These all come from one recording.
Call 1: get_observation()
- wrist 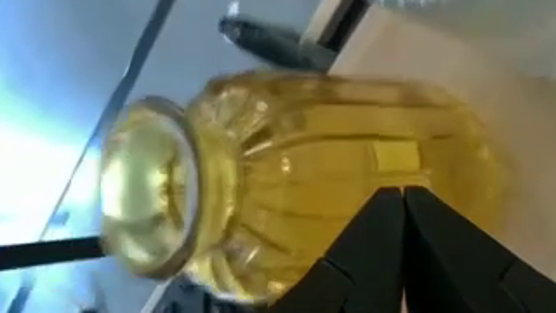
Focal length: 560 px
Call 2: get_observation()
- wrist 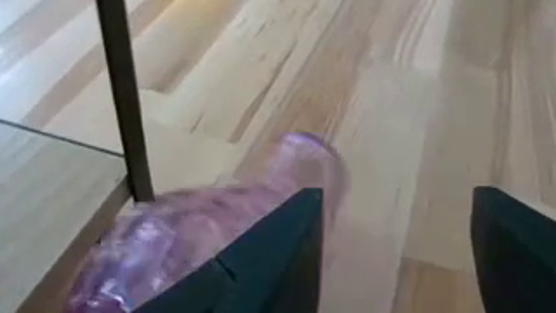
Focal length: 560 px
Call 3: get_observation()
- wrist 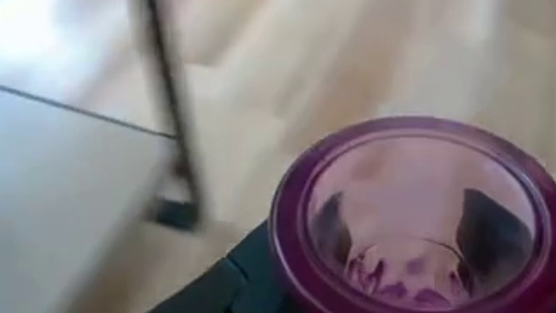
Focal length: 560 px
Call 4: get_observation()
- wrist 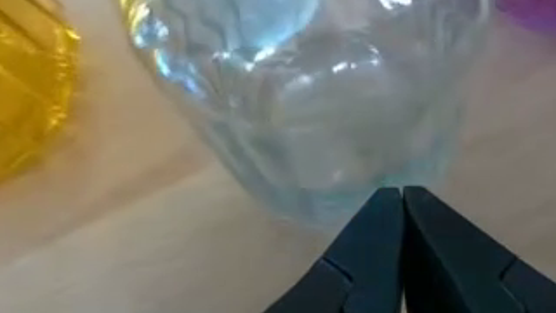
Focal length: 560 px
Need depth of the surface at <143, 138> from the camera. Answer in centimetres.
Relative to the camera, the surface at <143, 138> sits at a depth of 16.3 cm.

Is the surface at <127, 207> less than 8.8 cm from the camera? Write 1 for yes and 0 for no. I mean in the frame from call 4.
0

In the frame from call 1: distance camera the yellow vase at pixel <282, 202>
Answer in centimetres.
The yellow vase at pixel <282, 202> has a depth from the camera of 12.0 cm.

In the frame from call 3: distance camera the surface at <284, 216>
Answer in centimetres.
The camera is separated from the surface at <284, 216> by 7.9 cm.

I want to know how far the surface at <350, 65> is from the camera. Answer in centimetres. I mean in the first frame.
The distance between the lens and the surface at <350, 65> is 21.3 cm.

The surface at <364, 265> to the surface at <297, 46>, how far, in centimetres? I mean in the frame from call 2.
The 3D distance between the surface at <364, 265> and the surface at <297, 46> comes to 16.1 cm.

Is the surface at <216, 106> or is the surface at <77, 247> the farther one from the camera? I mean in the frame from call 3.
In terms of distance to the camera, between the surface at <216, 106> and the surface at <77, 247> the larger belongs to the surface at <216, 106>.

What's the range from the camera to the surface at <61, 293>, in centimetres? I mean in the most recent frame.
The camera's distance to the surface at <61, 293> comes out to 15.3 cm.

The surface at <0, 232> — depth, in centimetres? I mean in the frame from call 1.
The depth of the surface at <0, 232> is 253.4 cm.

